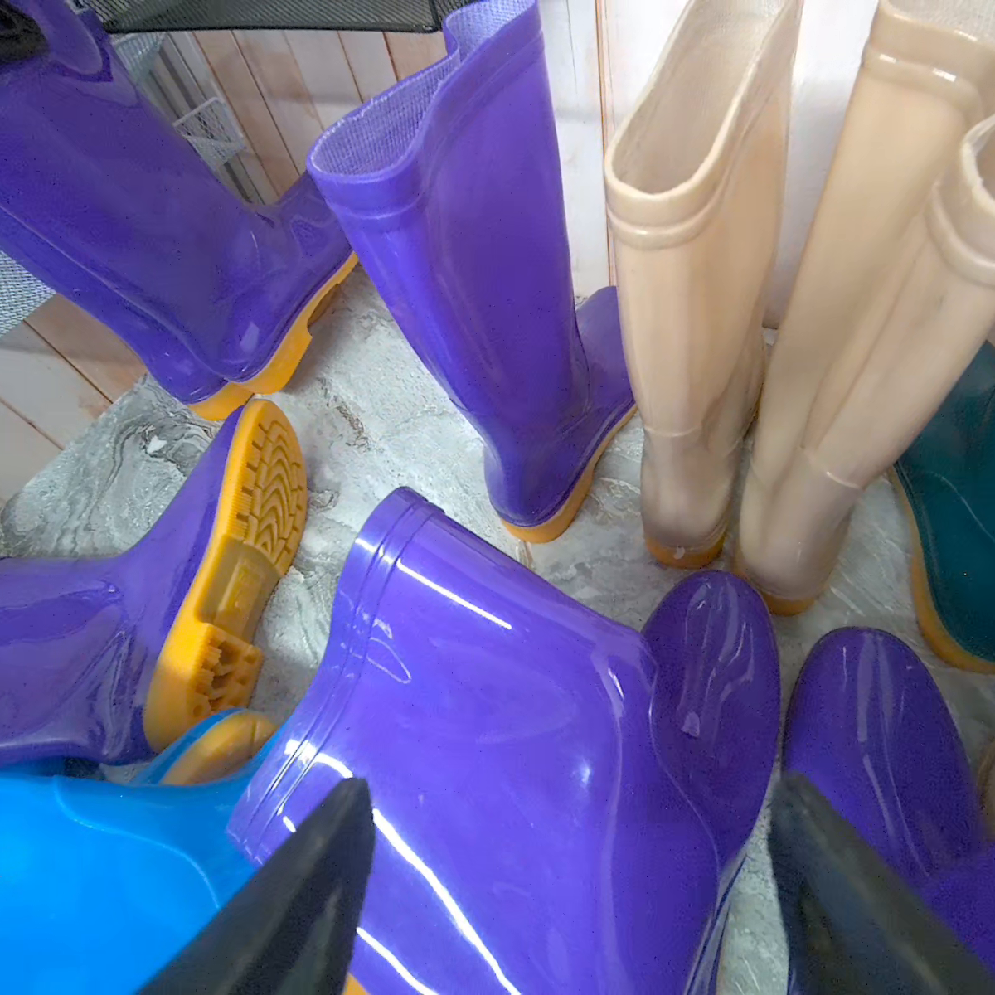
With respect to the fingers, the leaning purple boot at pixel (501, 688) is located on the left.
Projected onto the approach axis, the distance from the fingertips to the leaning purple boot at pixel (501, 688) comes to 8.8 centimetres.
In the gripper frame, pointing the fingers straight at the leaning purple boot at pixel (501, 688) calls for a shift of 2.8 centimetres to the left and 6.2 centimetres down.
